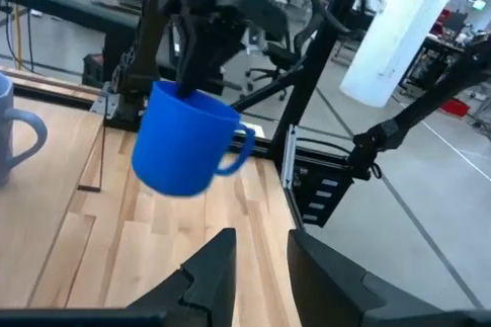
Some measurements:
**Left or right of the gripper: the blue mug?**
left

**What is the remaining forward travel for the fingers to reach the blue mug, in cm?**
17.8

